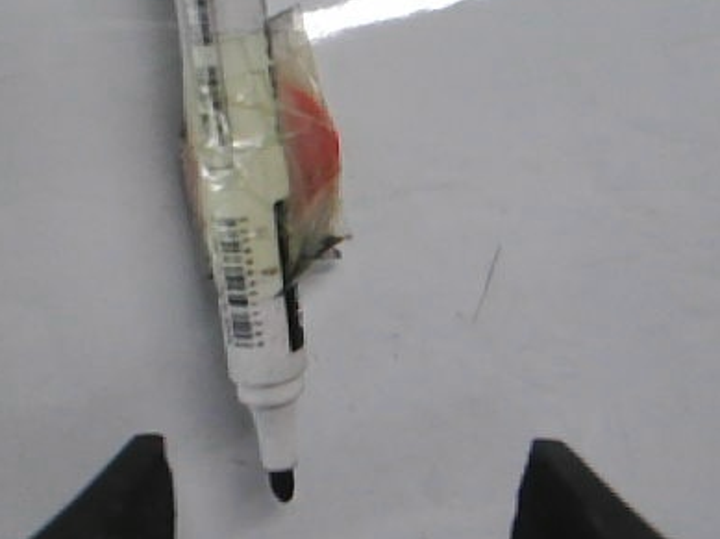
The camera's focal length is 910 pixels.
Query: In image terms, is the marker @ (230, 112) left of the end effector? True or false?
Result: True.
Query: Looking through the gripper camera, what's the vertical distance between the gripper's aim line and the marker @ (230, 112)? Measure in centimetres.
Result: up by 3.9
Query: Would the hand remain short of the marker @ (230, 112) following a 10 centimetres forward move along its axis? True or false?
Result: False.
